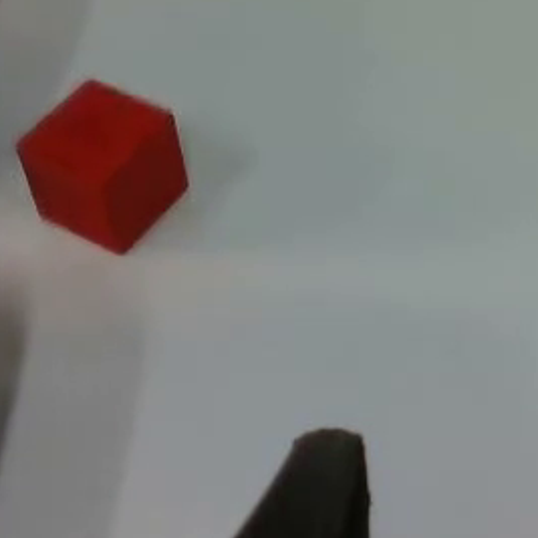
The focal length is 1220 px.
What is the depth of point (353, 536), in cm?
9.8
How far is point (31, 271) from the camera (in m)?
0.551
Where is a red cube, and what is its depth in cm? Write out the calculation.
Position in the image: (103, 166)
Edge pixels: (51, 220), (158, 108)
Span in the image = sqrt((158 - 51)^2 + (220 - 108)^2) = 155 px
Real span: about 7.3 cm
Depth = focal length * real span / span in the image = 1220 * 7.3 / 155 = 57.5 cm
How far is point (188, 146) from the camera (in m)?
0.603
